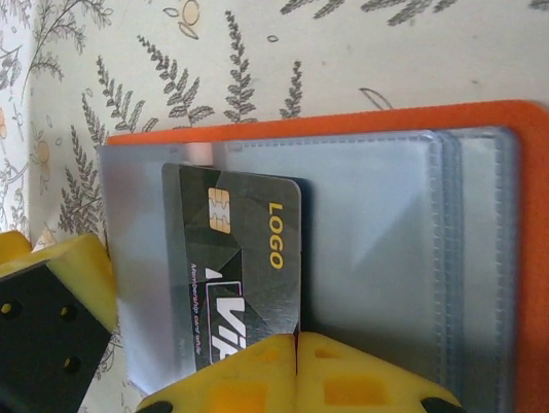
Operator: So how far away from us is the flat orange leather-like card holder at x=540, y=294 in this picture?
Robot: 70 mm.
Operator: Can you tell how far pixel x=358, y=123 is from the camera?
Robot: 87 mm.
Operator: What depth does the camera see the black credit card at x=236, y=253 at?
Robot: 109 mm.
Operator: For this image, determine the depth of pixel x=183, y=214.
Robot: 125 mm.
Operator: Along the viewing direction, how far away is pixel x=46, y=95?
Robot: 190 mm.
